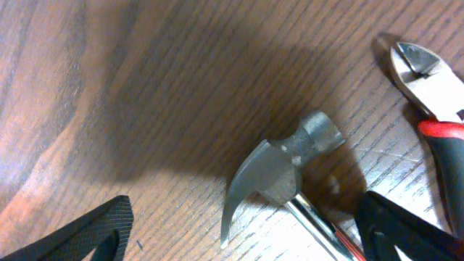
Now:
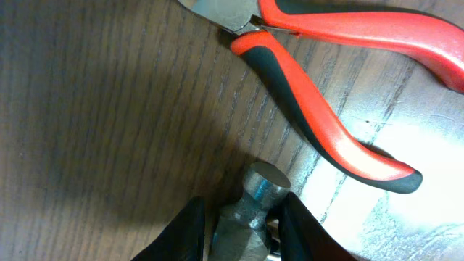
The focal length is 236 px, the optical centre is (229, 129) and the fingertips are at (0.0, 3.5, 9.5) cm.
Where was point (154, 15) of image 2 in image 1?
[353, 72]
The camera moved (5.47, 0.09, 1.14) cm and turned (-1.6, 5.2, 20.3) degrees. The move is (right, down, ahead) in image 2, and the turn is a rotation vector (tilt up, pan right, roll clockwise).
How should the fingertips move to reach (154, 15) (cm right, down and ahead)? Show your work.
Same point in image 1: (353, 72)
Lens distortion: small
With the camera's turn undone = (353, 72) rotated by (1.6, -5.2, -20.3) degrees = (301, 33)
Shift in x = 301 − 154 = 147 px
Pixels from centre = 301 − 229 = 72 px
Depth = (focal length × move right − pixels from centre × move ahead) / shift = (236 × 5.47 − 72 × 1.14) / 147 = (1290.92 − 82.08) / 147 = 1208.84 / 147 = 8.2 cm
Right of the camera = (x − centre x) × depth / focal length = (154 − 229) × 8.2 / 236 = -2.6 cm
Down from the camera = (y − centre y) × depth / focal length = (15 − 129) × 8.2 / 236 = -4.0 cm
From the fingertips = (right, down, depth) − fingertips = (-2.6, -4.0, 8.2) − (0.0, 3.5, 9.5) = (-2.6, -7.5, -1.3) cm
Would the fingertips close on that exact spot? no
